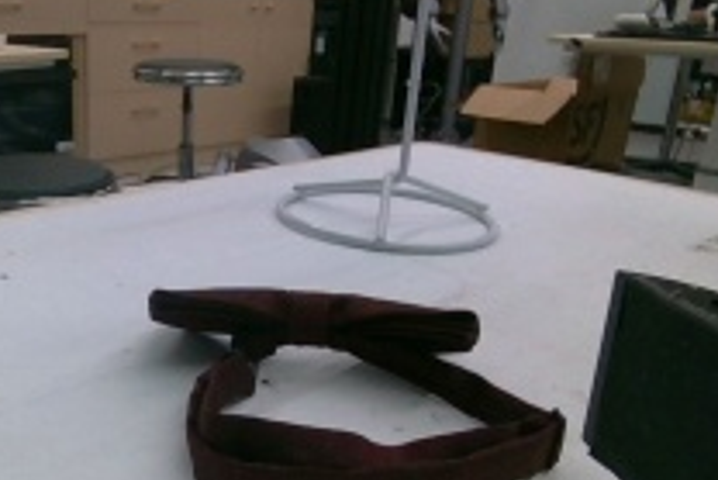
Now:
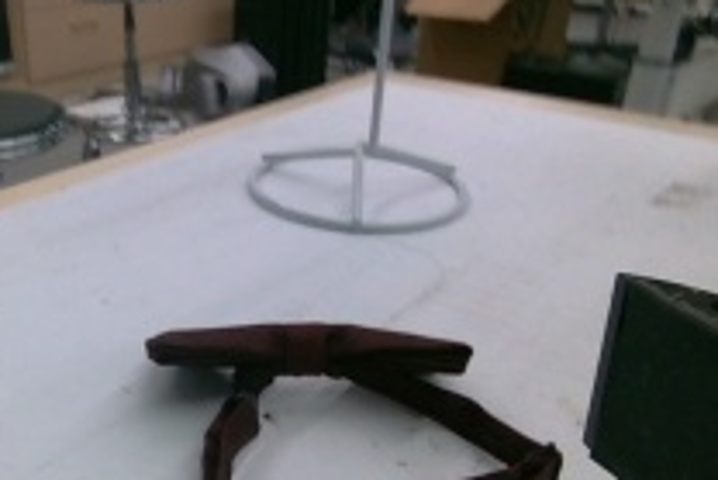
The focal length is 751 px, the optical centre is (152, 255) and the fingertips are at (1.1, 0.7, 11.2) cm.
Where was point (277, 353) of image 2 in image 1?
[279, 317]
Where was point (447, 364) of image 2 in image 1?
[450, 329]
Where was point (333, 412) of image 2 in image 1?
[334, 383]
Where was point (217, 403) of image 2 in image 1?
[213, 360]
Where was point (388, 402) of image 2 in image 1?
[392, 378]
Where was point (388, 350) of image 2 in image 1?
[392, 316]
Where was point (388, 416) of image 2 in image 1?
[391, 390]
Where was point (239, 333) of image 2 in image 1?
[242, 293]
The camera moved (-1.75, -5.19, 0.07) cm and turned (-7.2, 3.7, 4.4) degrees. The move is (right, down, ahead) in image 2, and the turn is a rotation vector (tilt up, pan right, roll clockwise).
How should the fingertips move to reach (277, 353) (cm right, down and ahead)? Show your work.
In image 1: (279, 317)
Lens distortion: small
Corrected for the turn = (279, 317) rotated by (7.2, -3.7, -4.4) degrees = (230, 214)
Disparity in y = 214 - 353 = -139 px
Pixels from centre = 214 - 255 = -41 px
Depth = (focal length * move down - pixels from centre * move ahead) / disparity = (751 * (-5.19) - (-41) * 0.07) / (-139) = (-3897.69 - (-2.87)) / (-139) = -3894.82 / (-139) = 28.0 cm
Right of the camera = (x - centre x) * depth / focal length = (277 - 152) * 28.0 / 751 = 4.7 cm
Down from the camera = (y - centre y) * depth / focal length = (353 - 255) * 28.0 / 751 = 3.7 cm
Offset = (right, down, depth) - fingertips = (4.7, 3.7, 28.0) - (1.1, 0.7, 11.2) = (3.6, 3.0, 16.8) cm
Would the fingertips close on that exact spot? no
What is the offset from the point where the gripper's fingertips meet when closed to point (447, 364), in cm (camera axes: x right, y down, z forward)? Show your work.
In image 1: (450, 329)
Lens distortion: small
Corrected for the turn = (450, 329) rotated by (7.2, -3.7, -4.4) degrees = (396, 213)
Disparity in y = 213 - 364 = -151 px
Pixels from centre = 213 - 255 = -42 px
Depth = (focal length * move down - pixels from centre * move ahead) / disparity = (751 * (-5.19) - (-42) * 0.07) / (-151) = (-3897.69 - (-2.94)) / (-151) = -3894.75 / (-151) = 25.8 cm
Right of the camera = (x - centre x) * depth / focal length = (447 - 152) * 25.8 / 751 = 10.1 cm
Down from the camera = (y - centre y) * depth / focal length = (364 - 255) * 25.8 / 751 = 3.7 cm
Offset = (right, down, depth) - fingertips = (10.1, 3.7, 25.8) - (1.1, 0.7, 11.2) = (9.0, 3.0, 14.6) cm
Would the fingertips close on that exact spot? no
